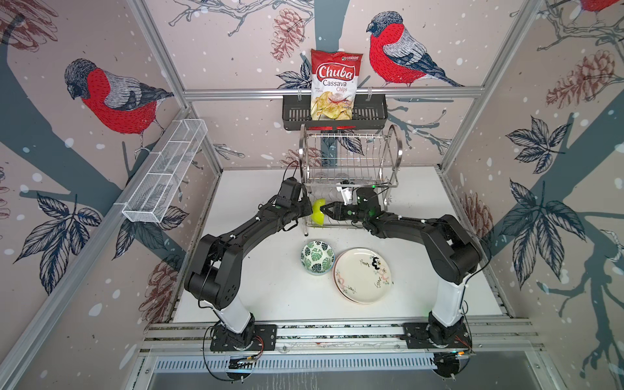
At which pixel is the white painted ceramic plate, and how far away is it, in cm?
(362, 276), 84.5 cm
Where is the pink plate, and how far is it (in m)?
(334, 280), 0.825 m
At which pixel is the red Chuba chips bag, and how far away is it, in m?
(334, 75), 0.844 m
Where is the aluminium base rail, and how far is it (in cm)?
(385, 336), 75.5 cm
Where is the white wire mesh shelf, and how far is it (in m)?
(149, 202), 0.708 m
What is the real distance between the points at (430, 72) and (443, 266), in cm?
75.8
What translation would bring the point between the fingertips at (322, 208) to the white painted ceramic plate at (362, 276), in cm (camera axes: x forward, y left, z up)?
-6.8, -14.2, -23.6
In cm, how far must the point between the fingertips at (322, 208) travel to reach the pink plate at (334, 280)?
26.4
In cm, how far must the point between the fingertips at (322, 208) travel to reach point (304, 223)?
9.5
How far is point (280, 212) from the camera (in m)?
0.661
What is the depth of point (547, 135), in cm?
69.0
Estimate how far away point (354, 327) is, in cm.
77.6
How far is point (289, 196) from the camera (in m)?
0.713
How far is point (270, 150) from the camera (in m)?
1.208
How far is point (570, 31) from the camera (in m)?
0.625
